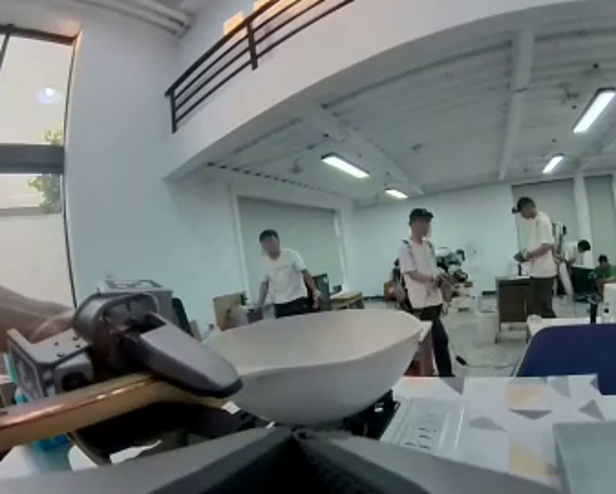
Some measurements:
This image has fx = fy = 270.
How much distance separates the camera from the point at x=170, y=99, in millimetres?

3506 millimetres.

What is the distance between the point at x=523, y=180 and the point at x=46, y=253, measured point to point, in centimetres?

797.7 centimetres.

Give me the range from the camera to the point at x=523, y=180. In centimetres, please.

500.6 centimetres.

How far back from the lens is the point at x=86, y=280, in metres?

2.476 metres.

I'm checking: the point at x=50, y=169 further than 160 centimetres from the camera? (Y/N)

Y.

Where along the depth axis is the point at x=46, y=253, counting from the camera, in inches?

92.9 inches.

